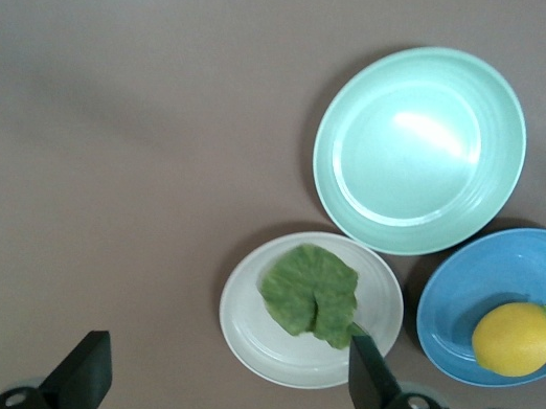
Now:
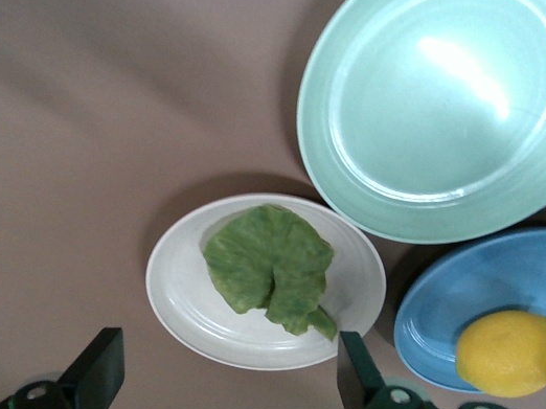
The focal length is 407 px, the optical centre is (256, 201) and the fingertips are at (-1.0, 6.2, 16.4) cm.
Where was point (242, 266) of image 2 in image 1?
[290, 296]
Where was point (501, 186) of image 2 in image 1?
[465, 204]
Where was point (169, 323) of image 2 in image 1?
[244, 358]
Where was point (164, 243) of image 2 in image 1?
[232, 285]
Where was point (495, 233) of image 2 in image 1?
[471, 239]
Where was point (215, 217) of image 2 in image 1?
[266, 259]
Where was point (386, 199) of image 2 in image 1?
[386, 226]
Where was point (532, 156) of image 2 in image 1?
[480, 180]
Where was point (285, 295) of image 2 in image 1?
[327, 313]
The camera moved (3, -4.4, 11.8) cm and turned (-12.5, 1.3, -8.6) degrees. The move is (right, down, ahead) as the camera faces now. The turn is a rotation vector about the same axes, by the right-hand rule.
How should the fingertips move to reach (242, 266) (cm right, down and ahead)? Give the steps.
Same point in image 1: (290, 296)
Lens distortion: small
Corrected for the turn = (290, 296) rotated by (12.5, -1.3, 8.6) degrees = (272, 209)
Shift in y = 209 - 266 = -57 px
Pixels from centre = 209 - 201 = 8 px
Depth = (focal length × move down - pixels from centre × move ahead) / shift = (407 × (-4.4) - 8 × 11.8) / (-57) = (-1790.8 - 94.4) / (-57) = -1885.2 / (-57) = 33.1 cm
Right of the camera = (x - centre x) × depth / focal length = (242 - 256) × 33.1 / 407 = -1.1 cm
Down from the camera = (y - centre y) × depth / focal length = (266 - 201) × 33.1 / 407 = 5.3 cm
Offset = (right, down, depth) - fingertips = (-1.1, 5.3, 33.1) - (-1.0, 6.2, 16.4) = (-0.1, -0.9, 16.7) cm
If I closed now, would that point be between the fingertips? no
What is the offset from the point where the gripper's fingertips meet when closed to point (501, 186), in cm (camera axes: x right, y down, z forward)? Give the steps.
Same point in image 1: (465, 204)
Lens distortion: small
Corrected for the turn = (465, 204) rotated by (12.5, -1.3, 8.6) degrees = (460, 146)
Shift in x = 460 - 501 = -41 px
Pixels from centre = 460 - 256 = 204 px
Depth = (focal length × move right - pixels from centre × move ahead) / shift = (407 × 3 - 204 × 11.8) / (-41) = (1221 - 2407.2) / (-41) = -1186.2 / (-41) = 28.9 cm
Right of the camera ≈ 17.6 cm
Down from the camera ≈ -1.0 cm
Offset = (right, down, depth) - fingertips = (17.6, -1.0, 28.9) - (-1.0, 6.2, 16.4) = (18.6, -7.2, 12.5) cm
If I closed now, would that point be between the fingertips? no
